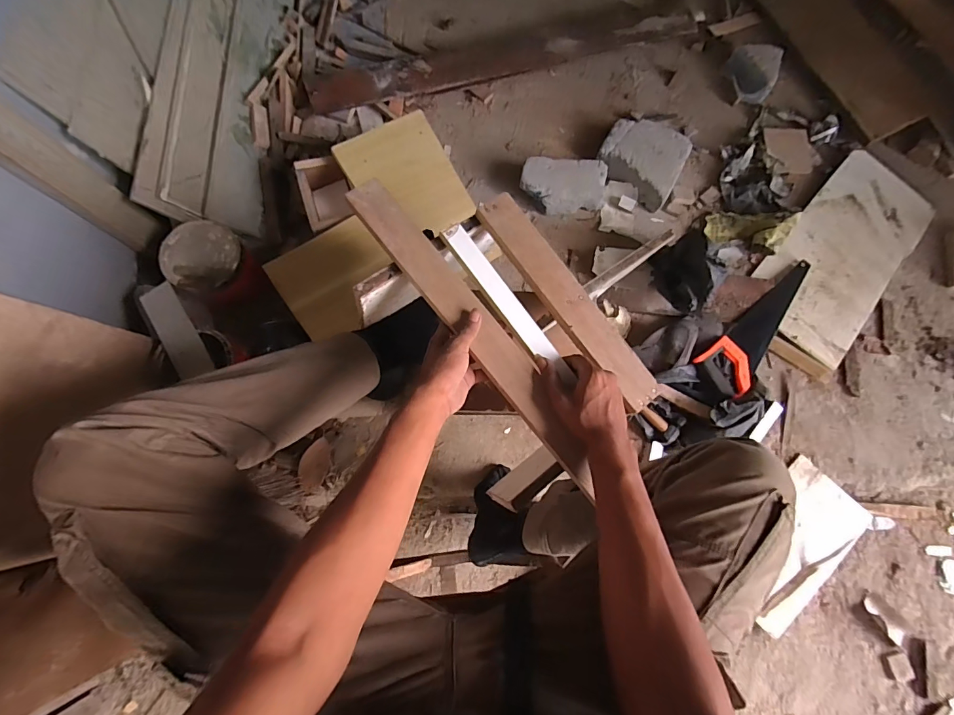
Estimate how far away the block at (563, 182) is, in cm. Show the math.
Opposite edges: (519, 186), (605, 186)
Real size ≈ 21.4 cm
Size in the image = 605 − 519 = 86 px
Focal length ≈ 420 px
Depth = focal length × real size ÷ size in the image = 420 × 21.4 ÷ 86 = 104.5 cm
